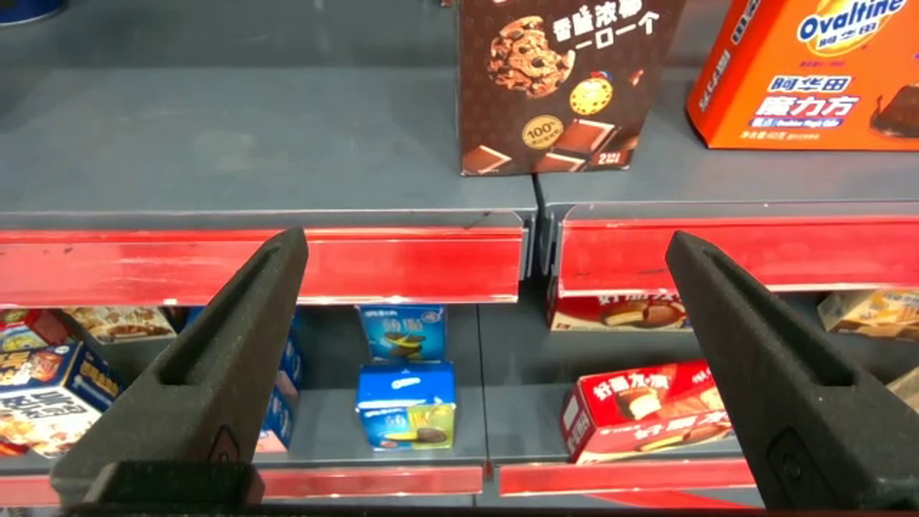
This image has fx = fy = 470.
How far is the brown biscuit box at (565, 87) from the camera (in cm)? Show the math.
Physical size ≈ 8.2 cm
Endpoints: (461, 87), (655, 87)
Size in pixels = 655 - 461 = 194 px
Depth = focal length · physical size / size in pixels = 470 · 8.2 / 194 = 19.9 cm
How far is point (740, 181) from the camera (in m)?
0.223
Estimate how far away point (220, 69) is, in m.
0.303
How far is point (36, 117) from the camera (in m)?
0.274
